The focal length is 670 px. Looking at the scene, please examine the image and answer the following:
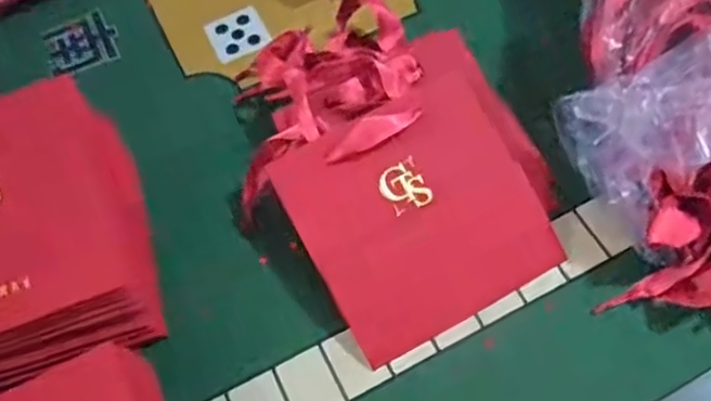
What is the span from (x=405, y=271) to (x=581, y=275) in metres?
0.110

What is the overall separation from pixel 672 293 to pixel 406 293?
0.507ft

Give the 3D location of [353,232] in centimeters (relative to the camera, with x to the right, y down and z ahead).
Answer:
(-0.1, 1.9, 40.5)

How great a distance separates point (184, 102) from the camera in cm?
61.6

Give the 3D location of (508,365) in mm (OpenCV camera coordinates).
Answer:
(93, 100, 396)

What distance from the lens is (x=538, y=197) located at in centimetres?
41.1

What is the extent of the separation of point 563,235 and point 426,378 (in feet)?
0.423

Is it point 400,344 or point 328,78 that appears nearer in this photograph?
point 400,344

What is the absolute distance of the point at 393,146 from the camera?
417 mm

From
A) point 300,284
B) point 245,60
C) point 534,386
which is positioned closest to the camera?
point 534,386

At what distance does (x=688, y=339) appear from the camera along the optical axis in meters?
0.386

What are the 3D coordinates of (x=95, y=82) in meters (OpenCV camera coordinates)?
(-0.226, -0.102, 0.593)

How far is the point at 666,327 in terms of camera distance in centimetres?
39.1

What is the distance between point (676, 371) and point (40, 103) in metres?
0.415

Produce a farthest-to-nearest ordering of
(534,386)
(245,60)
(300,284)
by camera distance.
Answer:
(245,60) → (300,284) → (534,386)

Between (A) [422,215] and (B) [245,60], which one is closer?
(A) [422,215]

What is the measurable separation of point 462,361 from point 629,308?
10.7cm

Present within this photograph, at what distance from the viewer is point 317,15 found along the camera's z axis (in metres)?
0.529

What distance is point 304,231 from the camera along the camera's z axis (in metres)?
0.402

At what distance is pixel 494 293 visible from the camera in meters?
0.407

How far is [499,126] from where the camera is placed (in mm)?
426

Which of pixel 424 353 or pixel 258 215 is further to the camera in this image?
pixel 258 215

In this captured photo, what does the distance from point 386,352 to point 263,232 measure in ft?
0.372
